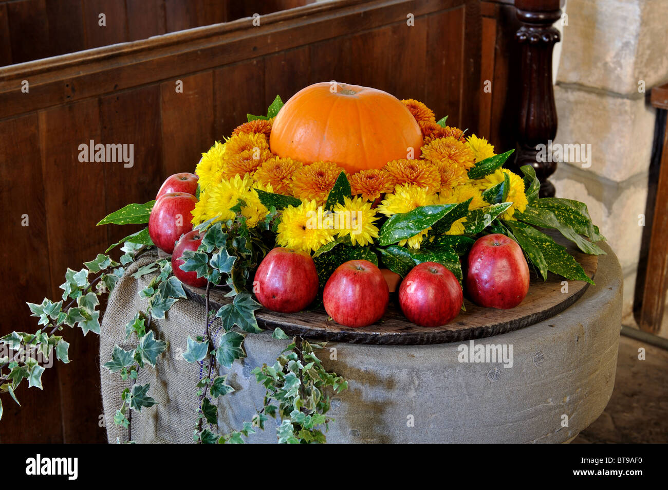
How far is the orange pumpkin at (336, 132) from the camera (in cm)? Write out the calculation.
Edge pixels: (275, 116), (423, 144)
Physical size ≈ 26.7 cm
Apparent size = √((423 − 275)² + (144 − 116)²) = 151 px
Focal length ≈ 750 px
Depth = focal length × physical size / apparent size = 750 × 26.7 / 151 = 132.6 cm
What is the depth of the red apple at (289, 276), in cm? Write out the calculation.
Edge pixels: (252, 283), (318, 283)
Physical size ≈ 10.4 cm
Apparent size = 318 − 252 = 66 px
Depth = focal length × physical size / apparent size = 750 × 10.4 / 66 = 118.2 cm
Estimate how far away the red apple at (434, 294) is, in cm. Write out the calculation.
Edge pixels: (429, 261), (429, 326)
Physical size ≈ 10.0 cm
Apparent size = 326 − 261 = 65 px
Depth = focal length × physical size / apparent size = 750 × 10.0 / 65 = 115.4 cm
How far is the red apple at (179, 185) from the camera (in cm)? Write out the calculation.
Edge pixels: (159, 188), (197, 185)
Physical size ≈ 7.5 cm
Apparent size = √((197 − 159)² + (188 − 185)²) = 38 px
Depth = focal length × physical size / apparent size = 750 × 7.5 / 38 = 148.0 cm
